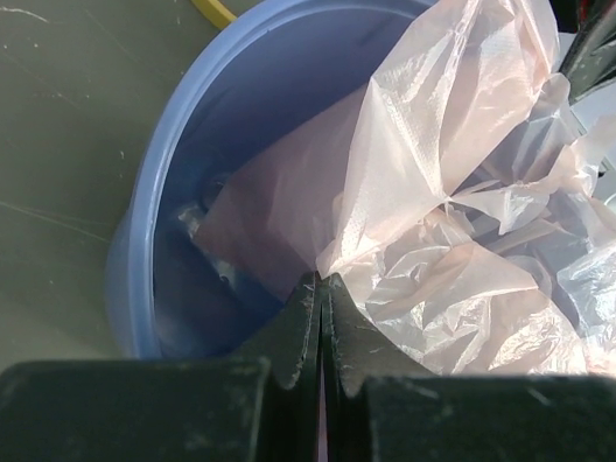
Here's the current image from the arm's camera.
The camera depth at the point at (55, 46) is 0.37 meters.
The camera depth at the pink trash bag at (453, 177) is 0.17 meters.
The camera depth at the point at (60, 187) is 0.36 meters.
